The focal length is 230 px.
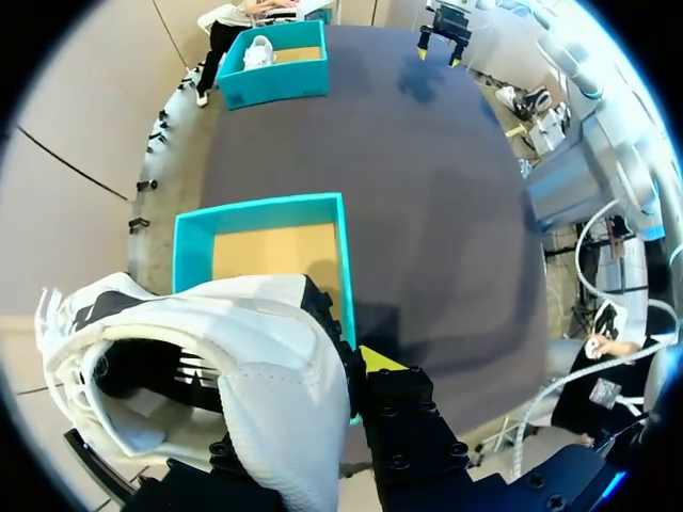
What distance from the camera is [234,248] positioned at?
45.7 cm

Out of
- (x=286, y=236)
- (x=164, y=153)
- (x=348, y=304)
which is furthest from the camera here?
(x=164, y=153)

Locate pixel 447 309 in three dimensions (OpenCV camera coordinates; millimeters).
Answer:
(247, 111, 467)

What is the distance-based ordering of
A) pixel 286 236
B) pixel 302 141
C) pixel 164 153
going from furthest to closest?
pixel 164 153 > pixel 302 141 > pixel 286 236

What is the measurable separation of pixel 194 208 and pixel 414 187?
136.8 centimetres

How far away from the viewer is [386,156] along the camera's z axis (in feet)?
1.680

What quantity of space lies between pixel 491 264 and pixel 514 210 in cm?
21.0

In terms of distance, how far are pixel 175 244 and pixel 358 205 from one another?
14.99 inches

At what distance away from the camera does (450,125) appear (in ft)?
1.786

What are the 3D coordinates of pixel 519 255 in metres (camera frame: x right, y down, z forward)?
(0.513, -0.017, 0.496)

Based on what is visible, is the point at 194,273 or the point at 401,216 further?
the point at 401,216

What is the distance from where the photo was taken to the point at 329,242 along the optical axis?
1.539 ft

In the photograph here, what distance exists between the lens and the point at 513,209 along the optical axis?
0.515m

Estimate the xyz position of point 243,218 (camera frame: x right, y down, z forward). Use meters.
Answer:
(-0.175, -0.079, 0.382)

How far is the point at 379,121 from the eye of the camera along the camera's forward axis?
52.9cm

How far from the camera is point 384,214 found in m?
0.489

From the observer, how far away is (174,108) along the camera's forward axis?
1394 mm

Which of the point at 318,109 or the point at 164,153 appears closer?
the point at 318,109

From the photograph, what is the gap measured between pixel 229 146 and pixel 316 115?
24.9cm

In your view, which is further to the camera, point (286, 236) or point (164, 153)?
point (164, 153)

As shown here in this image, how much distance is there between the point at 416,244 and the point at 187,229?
0.477 metres

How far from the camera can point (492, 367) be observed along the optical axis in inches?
17.78

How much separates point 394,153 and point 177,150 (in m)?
1.771
